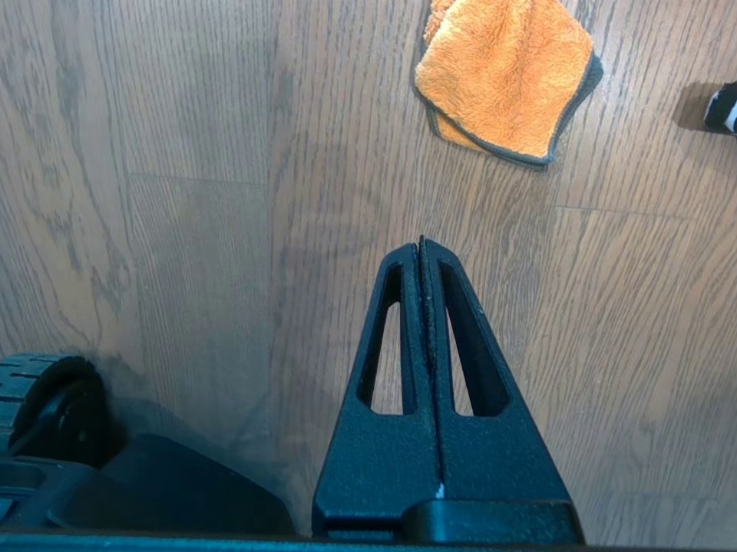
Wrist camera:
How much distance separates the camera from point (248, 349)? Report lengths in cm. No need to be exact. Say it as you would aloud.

Fifty centimetres.

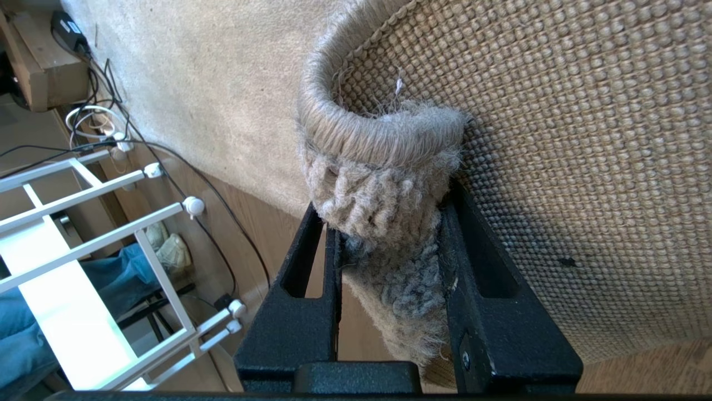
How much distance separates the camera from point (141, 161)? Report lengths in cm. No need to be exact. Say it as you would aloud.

One hundred twenty-four centimetres.

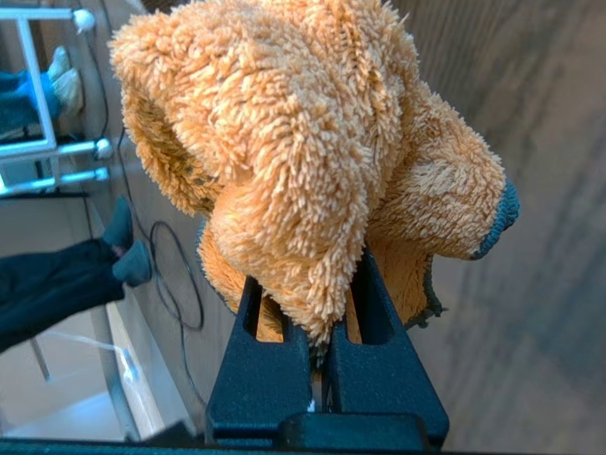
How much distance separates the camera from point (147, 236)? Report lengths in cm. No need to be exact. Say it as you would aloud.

One hundred ten centimetres.

